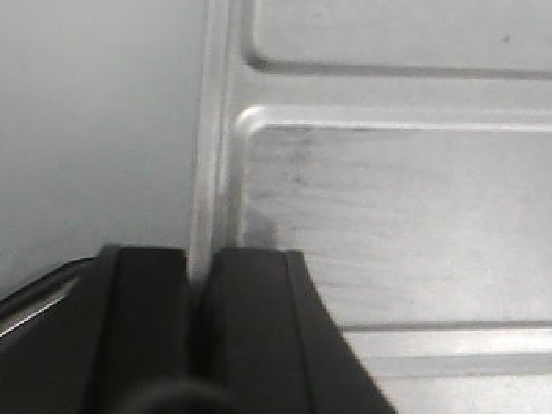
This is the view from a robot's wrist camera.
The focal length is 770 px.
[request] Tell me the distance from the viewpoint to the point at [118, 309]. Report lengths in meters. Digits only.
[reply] 0.098
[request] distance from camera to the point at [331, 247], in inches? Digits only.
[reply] 5.8
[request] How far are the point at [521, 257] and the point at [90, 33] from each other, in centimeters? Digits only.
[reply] 88.5
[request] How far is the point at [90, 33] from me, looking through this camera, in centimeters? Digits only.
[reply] 96.2
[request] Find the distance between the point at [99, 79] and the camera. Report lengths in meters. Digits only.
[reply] 0.963
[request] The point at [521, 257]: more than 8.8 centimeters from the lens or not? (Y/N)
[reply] Y.
